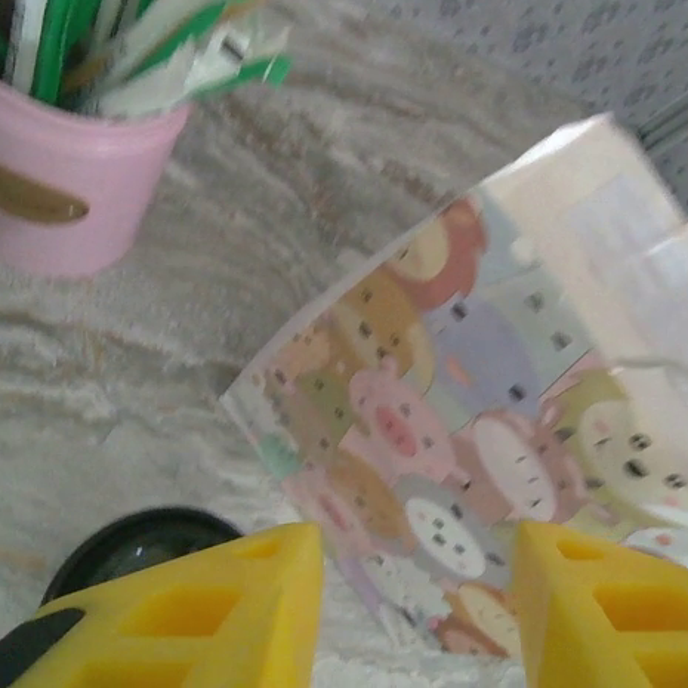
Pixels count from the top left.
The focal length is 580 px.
In a y-up frame laid over the photo, is the y component of the offset vector from the pink cup located at (52, 187) toward the black lid located at (151, 537) negative or positive?
negative
If this photo were printed and then turned round through a full circle, which side would the black lid located at (151, 537) be on, right or left?
left
If the camera rolled a half turn around its lens axis, which side of the image would the black lid located at (151, 537) be on, right or left?
right
